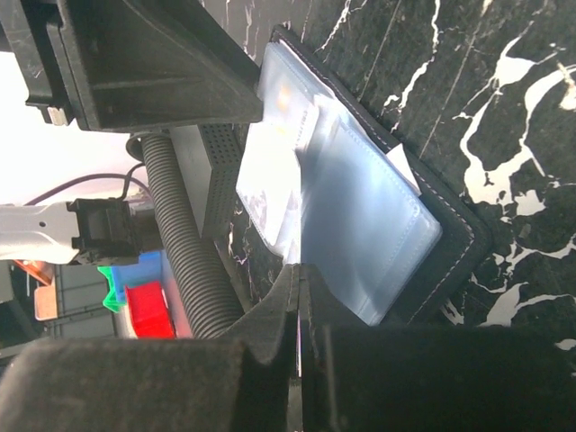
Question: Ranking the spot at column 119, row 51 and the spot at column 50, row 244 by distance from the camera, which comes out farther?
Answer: The spot at column 50, row 244 is the farther one.

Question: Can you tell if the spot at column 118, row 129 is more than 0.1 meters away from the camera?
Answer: yep

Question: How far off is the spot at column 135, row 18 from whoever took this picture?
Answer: Around 0.167 meters.

